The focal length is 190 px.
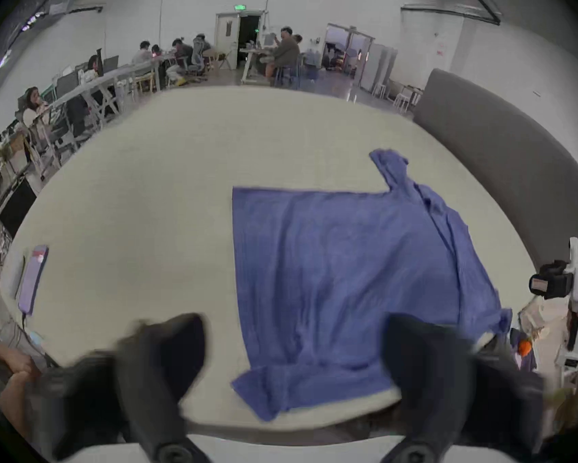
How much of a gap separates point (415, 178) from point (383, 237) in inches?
13.49

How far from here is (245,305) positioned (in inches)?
9.62

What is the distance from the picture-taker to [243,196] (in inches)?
14.31

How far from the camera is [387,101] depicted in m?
4.820

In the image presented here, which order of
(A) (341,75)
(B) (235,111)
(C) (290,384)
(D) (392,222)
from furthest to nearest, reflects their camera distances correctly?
(A) (341,75) > (B) (235,111) > (D) (392,222) > (C) (290,384)

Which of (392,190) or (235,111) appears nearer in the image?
(392,190)

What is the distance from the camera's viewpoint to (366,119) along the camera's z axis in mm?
854

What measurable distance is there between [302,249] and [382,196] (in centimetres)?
26.3

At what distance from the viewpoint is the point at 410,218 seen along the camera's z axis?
397 mm

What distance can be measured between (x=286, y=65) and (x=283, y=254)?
4.086 metres

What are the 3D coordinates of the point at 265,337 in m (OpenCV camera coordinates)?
(-0.030, 0.136, 0.224)

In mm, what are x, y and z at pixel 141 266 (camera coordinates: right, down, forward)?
(-231, 57, 245)

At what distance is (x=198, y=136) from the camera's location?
50.2 cm

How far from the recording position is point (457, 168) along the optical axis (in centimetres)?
72.1

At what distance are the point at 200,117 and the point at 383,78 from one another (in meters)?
6.639

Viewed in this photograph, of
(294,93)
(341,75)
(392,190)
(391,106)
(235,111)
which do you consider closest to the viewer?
(392,190)

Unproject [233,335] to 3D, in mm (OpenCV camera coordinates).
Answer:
(-70, 132, 218)

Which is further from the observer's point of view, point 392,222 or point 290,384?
point 392,222

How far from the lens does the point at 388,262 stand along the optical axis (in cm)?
31.4

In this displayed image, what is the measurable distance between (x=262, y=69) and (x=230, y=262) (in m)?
4.584

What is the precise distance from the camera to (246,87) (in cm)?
98.9

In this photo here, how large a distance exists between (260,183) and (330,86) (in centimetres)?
571.8

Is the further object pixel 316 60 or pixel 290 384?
pixel 316 60
